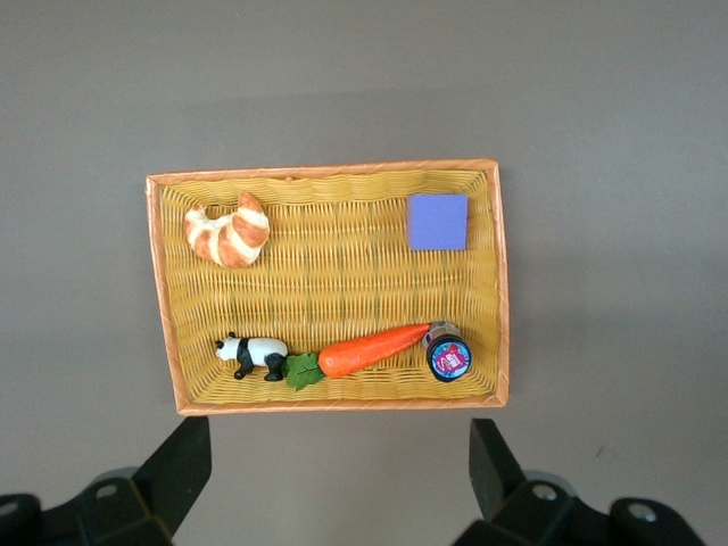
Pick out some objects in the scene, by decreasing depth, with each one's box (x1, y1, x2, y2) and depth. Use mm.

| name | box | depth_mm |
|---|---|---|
| yellow wicker basket | [146, 159, 510, 415] | 558 |
| panda figurine | [215, 332, 288, 381] | 546 |
| orange carrot | [318, 324, 430, 378] | 538 |
| croissant | [184, 191, 270, 268] | 509 |
| blue block | [407, 195, 468, 250] | 485 |
| small jar | [422, 321, 472, 382] | 482 |

